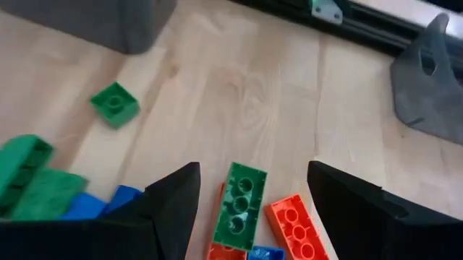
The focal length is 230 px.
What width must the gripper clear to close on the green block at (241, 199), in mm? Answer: About 32 mm.
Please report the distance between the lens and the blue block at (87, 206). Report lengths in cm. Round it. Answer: About 17 cm.
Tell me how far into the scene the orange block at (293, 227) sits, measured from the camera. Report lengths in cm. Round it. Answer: About 21 cm.
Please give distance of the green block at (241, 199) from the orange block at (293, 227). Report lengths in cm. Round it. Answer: About 6 cm.
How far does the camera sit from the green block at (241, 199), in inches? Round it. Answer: About 7 in.
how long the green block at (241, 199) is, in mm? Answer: About 64 mm.
